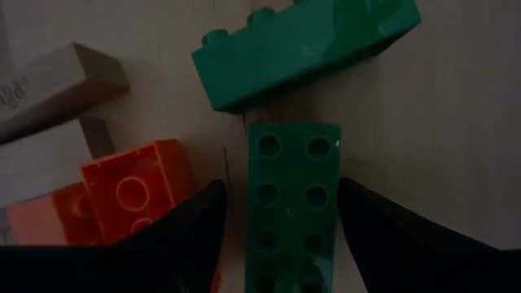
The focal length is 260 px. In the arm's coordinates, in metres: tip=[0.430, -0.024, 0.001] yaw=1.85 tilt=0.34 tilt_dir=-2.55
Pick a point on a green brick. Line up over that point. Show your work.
Green brick: pixel (294, 151)
Where the gripper would land: (286, 194)
Offset right in the image ≈ 0.003 m
Offset up in the image ≈ 0.019 m
Image right, in the arm's axes = (cos(yaw), sin(yaw)) = (cos(1.85), sin(1.85)) = (-0.276, 0.961)
Image up, in the arm's axes = (-sin(yaw), cos(yaw)) = (-0.961, -0.276)
Move = offset right × image right + offset up × image up = 0.003 × (-0.276, 0.961) + 0.019 × (-0.961, -0.276) = (-0.019, -0.002) m
Goal = tip + move = (0.430, -0.024) + (-0.019, -0.002) = (0.411, -0.026) m
Length of the move = √((-0.019)² + (-0.002)²) = 0.019 m
Lined up already (within 0.02 m)? 0.019 < 0.02, so yes
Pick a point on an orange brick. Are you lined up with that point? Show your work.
Orange brick: pixel (138, 180)
Where the gripper would land: (286, 194)
Offset right in the image ≈ -0.050 m
Offset up in the image ≈ 0.009 m
Image right, in the arm's axes = (cos(yaw), sin(yaw)) = (cos(1.85), sin(1.85)) = (-0.276, 0.961)
Image up, in the arm's axes = (-sin(yaw), cos(yaw)) = (-0.961, -0.276)
Move = offset right × image right + offset up × image up = -0.050 × (-0.276, 0.961) + 0.009 × (-0.961, -0.276) = (0.005, -0.051) m
Goal = tip + move = (0.430, -0.024) + (0.005, -0.051) = (0.435, -0.075) m
Length of the move = √(0.005² + (-0.051)²) = 0.051 m
Lined up (within 0.02 m)? 0.051 ≥ 0.02, so no
